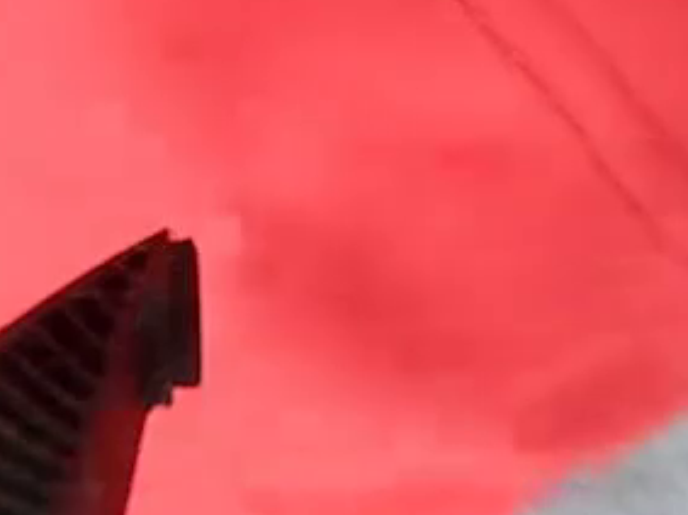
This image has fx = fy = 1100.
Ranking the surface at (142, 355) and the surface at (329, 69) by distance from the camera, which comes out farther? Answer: the surface at (329, 69)
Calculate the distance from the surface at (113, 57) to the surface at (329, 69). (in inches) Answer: 1.2 in
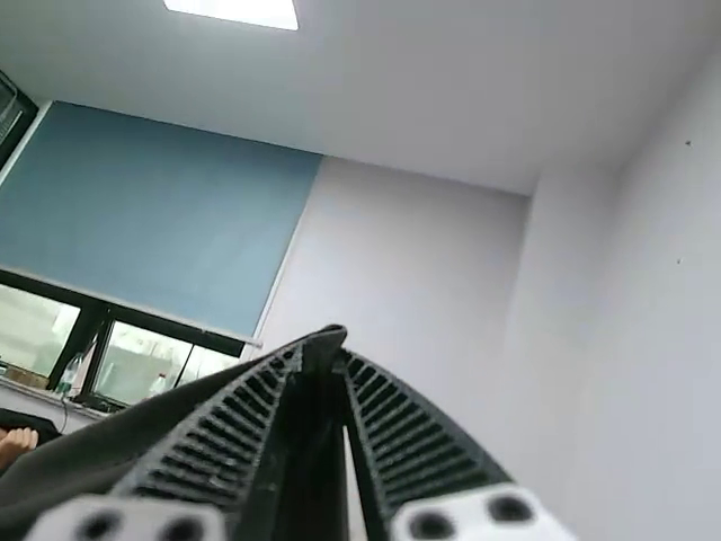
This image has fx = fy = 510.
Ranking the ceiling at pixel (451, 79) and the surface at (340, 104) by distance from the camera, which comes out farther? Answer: the surface at (340, 104)
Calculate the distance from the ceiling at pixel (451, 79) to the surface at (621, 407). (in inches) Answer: 39.3 in
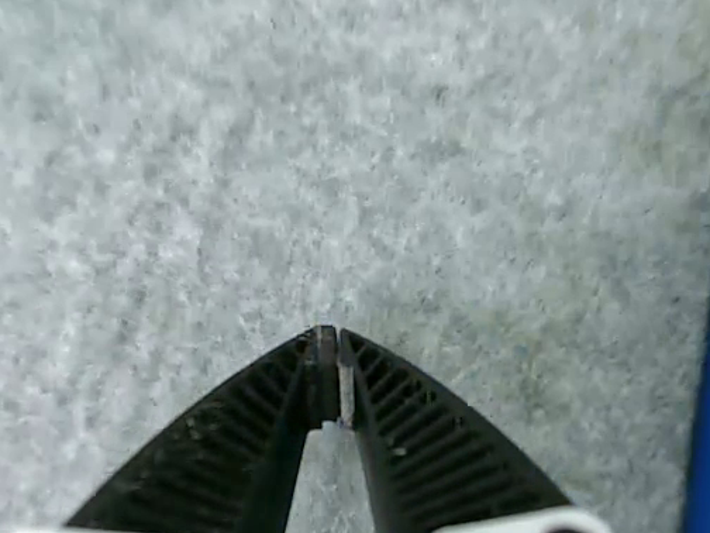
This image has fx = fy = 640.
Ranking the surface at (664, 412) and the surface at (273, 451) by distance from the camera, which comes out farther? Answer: the surface at (664, 412)
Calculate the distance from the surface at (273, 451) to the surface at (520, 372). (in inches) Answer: 2.6 in
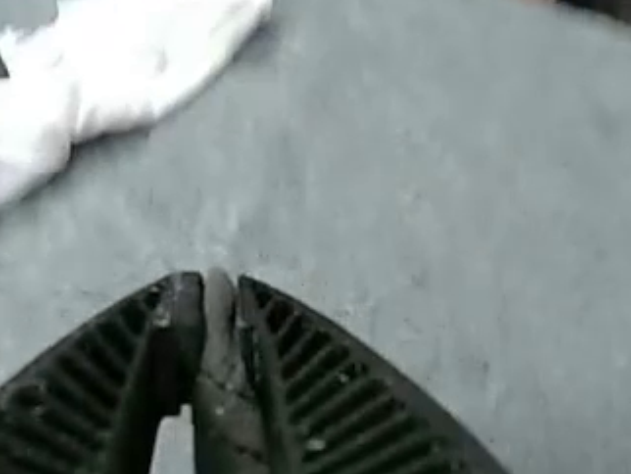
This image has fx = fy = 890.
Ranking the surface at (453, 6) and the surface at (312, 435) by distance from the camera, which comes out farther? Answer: the surface at (453, 6)
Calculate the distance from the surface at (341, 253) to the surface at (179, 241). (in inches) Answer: 3.3 in
